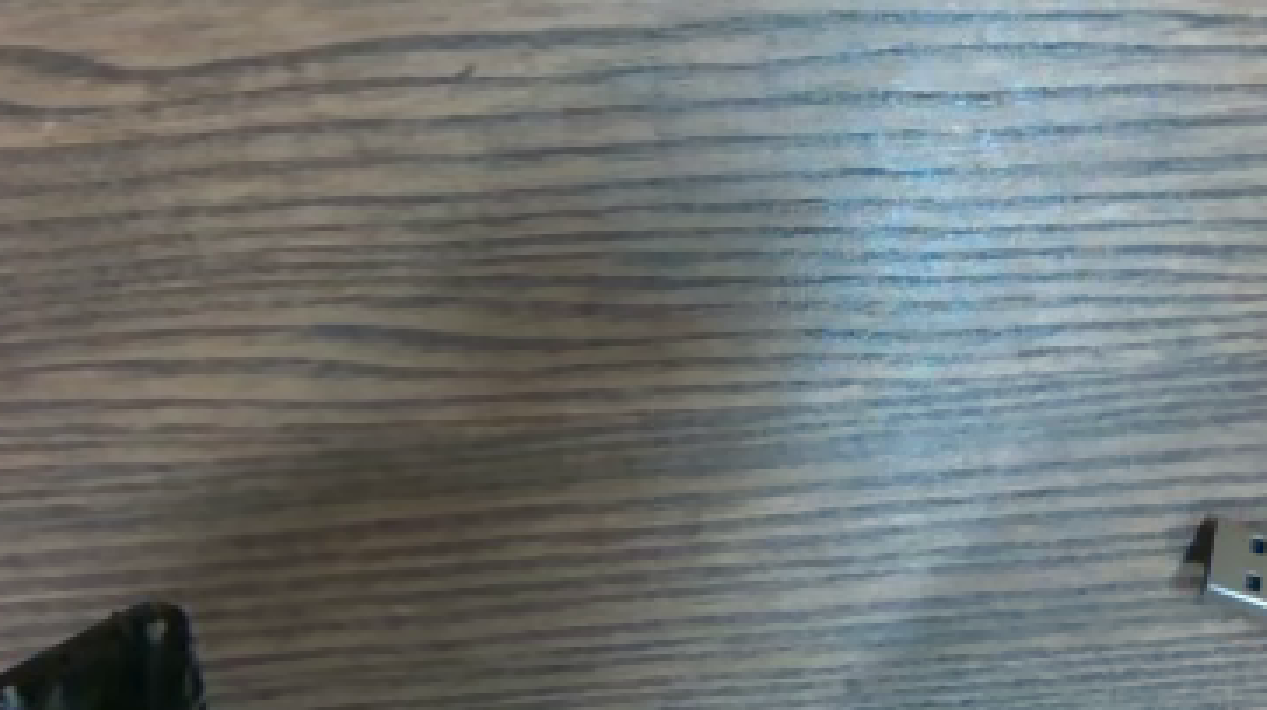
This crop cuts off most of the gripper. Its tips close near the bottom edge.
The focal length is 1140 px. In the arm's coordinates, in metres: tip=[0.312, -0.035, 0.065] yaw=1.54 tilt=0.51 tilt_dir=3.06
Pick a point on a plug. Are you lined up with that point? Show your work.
Plug: pixel (1254, 571)
Going straight down, the gripper lands at: (748, 529)
Offset right in the image: about 0.073 m
Offset up in the image: about -0.005 m
Image right, in the arm's axes = (cos(yaw), sin(yaw)) = (cos(1.54), sin(1.54)) = (0.031, 1.000)
Image up, in the arm's axes = (-sin(yaw), cos(yaw)) = (-1.000, 0.031)
Move = offset right * image right + offset up * image up = 0.073 * (0.031, 1.000) + (-0.005) * (-1.000, 0.031) = (0.007, 0.073) m
Goal = tip + move = (0.312, -0.035) + (0.007, 0.073) = (0.319, 0.038) m
Length of the move = sqrt(0.007^2 + 0.073^2) = 0.073 m
Lined up (within 0.02 m)? 0.073 >= 0.02, so no
